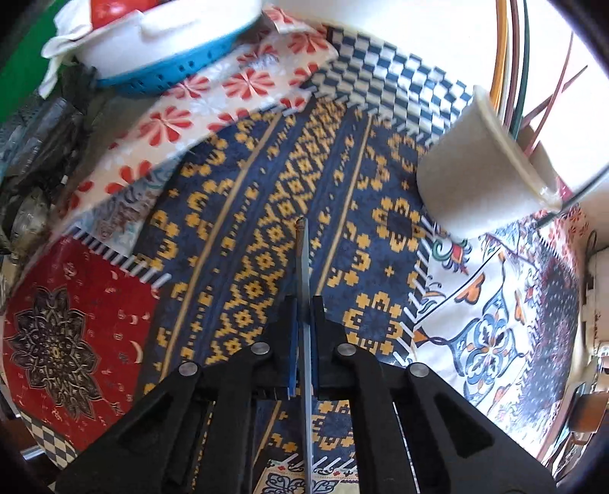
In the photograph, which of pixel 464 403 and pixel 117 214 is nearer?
pixel 464 403

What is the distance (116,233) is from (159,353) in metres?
0.09

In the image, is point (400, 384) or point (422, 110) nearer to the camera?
point (400, 384)

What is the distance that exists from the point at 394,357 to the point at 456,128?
0.505 ft

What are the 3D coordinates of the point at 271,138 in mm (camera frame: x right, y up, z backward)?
(-25, 78, -159)

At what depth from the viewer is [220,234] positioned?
0.445 feet

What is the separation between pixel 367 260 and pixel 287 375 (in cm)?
9.3

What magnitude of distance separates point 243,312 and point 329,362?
67 millimetres

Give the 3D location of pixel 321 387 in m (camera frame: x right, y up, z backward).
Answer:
(0.005, -0.047, -0.067)

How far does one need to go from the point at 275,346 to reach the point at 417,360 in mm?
108

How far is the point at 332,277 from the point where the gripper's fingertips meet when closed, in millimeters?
24

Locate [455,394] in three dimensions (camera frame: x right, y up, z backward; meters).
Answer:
(0.048, -0.047, -0.051)

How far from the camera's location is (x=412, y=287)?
0.14m

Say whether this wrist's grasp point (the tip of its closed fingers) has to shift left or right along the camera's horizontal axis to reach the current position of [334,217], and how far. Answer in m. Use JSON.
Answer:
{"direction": "right", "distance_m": 0.019}

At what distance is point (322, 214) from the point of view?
14.7 cm

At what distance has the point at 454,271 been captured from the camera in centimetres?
15.2

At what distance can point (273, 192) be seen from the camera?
0.15 metres

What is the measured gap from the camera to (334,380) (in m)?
0.07

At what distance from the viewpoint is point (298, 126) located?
0.543 feet

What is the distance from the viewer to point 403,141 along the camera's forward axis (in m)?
0.18

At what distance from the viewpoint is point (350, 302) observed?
13.6cm

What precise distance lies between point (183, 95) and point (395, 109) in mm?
193

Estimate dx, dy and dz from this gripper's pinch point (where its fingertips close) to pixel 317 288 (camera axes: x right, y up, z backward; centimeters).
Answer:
(0.8, 0.9, -0.5)

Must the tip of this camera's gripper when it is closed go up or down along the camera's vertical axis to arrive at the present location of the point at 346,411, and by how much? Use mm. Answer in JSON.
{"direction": "down", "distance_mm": 70}

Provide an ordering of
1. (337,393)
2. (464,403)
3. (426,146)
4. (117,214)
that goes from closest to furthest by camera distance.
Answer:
1. (464,403)
2. (337,393)
3. (117,214)
4. (426,146)

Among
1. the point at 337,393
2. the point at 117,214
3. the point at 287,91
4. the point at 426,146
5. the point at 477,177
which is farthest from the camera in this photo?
the point at 426,146
